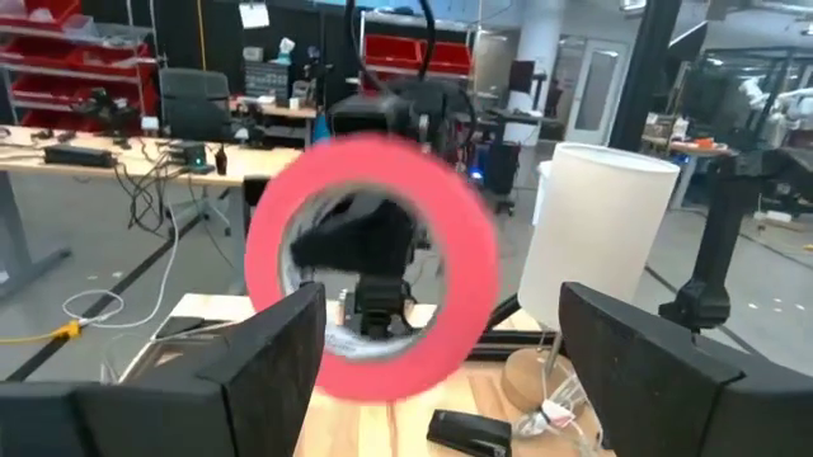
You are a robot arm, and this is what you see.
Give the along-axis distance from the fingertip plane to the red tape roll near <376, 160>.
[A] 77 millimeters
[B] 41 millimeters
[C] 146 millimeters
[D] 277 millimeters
[A] 77 millimeters
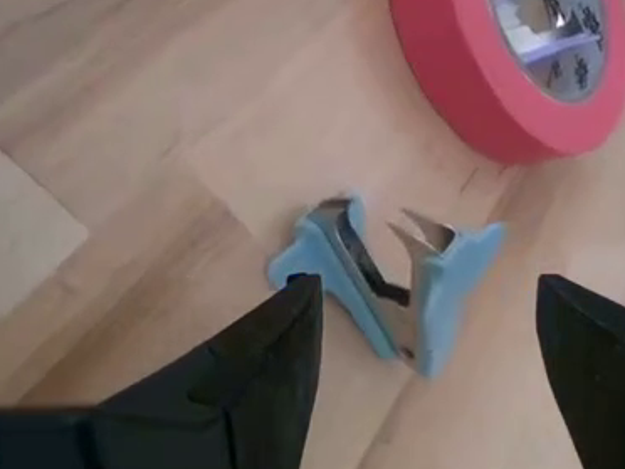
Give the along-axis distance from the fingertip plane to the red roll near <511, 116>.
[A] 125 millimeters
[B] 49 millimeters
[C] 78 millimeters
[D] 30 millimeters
[C] 78 millimeters
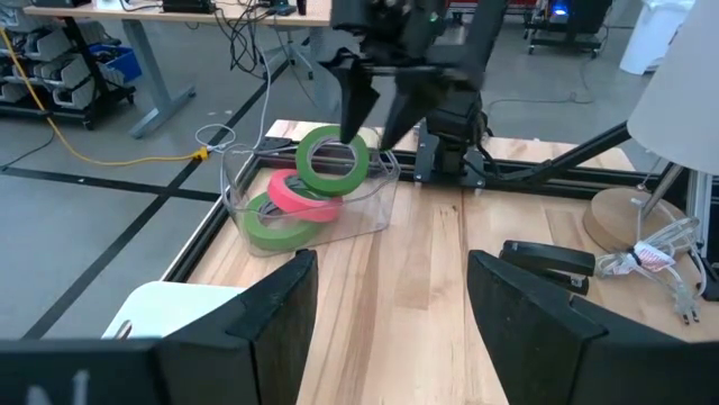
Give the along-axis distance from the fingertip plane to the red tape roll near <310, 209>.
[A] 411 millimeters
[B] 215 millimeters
[A] 411 millimeters
